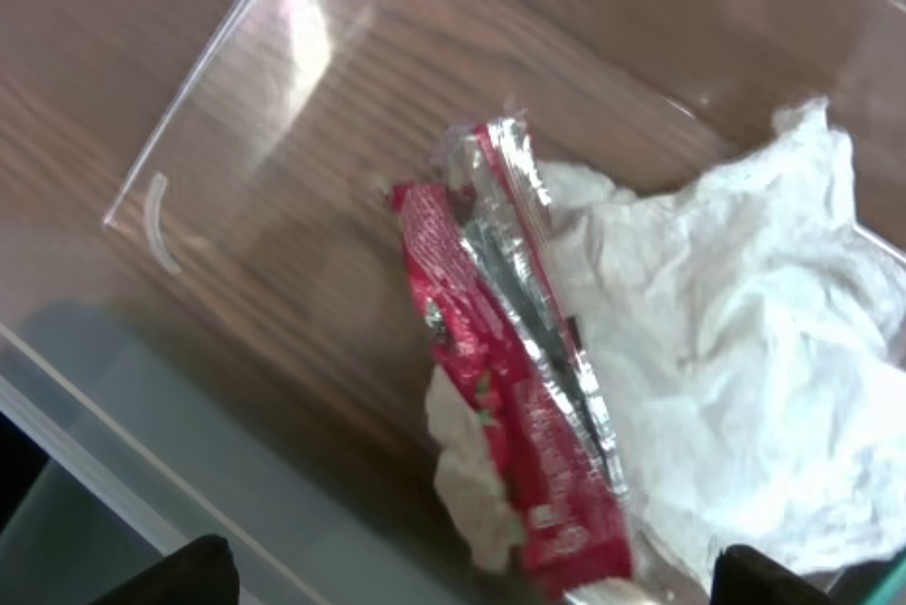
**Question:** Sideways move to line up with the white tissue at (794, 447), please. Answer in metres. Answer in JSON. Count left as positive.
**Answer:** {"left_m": -0.089}

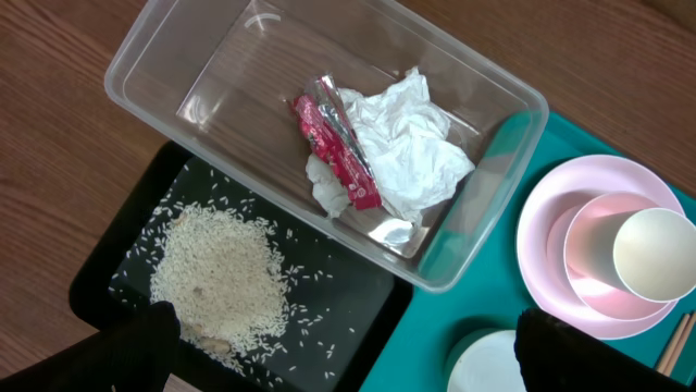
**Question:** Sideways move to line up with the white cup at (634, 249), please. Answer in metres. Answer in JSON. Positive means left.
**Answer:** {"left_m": -0.233}

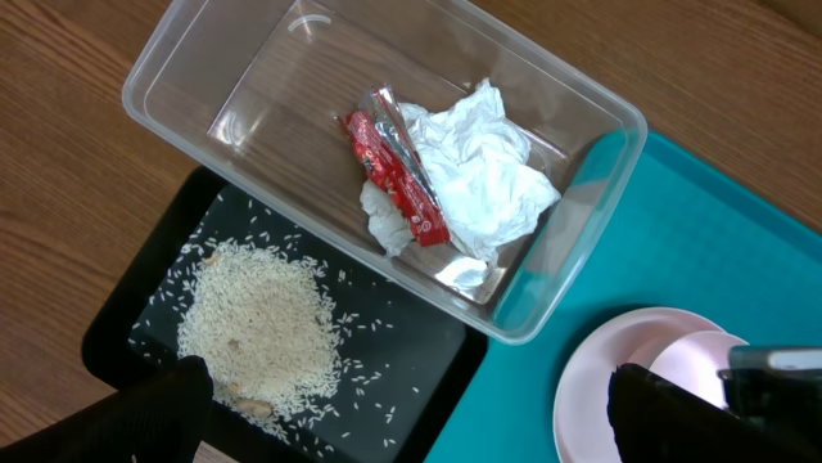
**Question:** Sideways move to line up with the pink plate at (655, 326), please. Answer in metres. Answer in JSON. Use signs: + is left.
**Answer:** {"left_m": -0.213}

